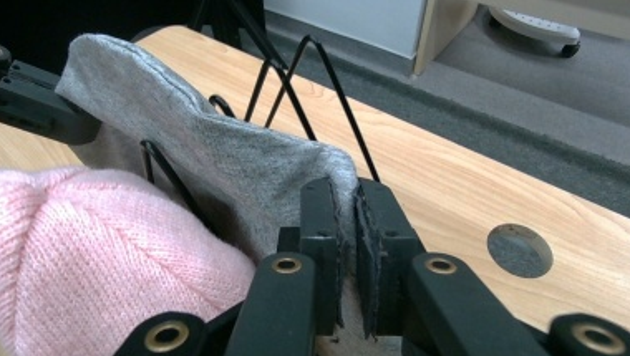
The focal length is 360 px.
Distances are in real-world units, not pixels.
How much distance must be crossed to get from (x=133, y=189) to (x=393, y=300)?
0.269 ft

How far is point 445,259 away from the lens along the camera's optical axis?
0.07 metres

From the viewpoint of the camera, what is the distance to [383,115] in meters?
0.40

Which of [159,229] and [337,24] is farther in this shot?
[337,24]

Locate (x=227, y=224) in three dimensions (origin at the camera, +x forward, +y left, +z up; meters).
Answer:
(0.165, 0.040, -0.021)

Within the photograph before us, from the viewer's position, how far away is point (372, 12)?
1.37 meters

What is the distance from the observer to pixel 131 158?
0.18 meters

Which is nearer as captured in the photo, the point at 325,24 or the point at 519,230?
the point at 519,230

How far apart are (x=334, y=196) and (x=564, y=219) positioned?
0.29 meters

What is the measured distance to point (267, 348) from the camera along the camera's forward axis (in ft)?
0.16

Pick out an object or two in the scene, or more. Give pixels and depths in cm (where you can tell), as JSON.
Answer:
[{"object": "black wire rack", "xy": [340, 91]}, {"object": "wooden counter", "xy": [460, 192], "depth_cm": 32.9}, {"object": "grey cloth", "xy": [211, 161], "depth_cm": 13.0}, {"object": "pink knitted cloth", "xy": [87, 252], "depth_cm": 9.0}]

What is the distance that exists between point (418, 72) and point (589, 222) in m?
1.23

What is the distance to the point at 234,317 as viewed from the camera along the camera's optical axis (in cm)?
6.6

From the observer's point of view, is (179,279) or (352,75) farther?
(352,75)

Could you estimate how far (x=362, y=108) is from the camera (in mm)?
410

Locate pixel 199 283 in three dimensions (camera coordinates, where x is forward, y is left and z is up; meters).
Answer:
(0.098, 0.032, -0.029)

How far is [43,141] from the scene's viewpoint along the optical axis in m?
0.39

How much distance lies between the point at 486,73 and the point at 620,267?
4.327 ft
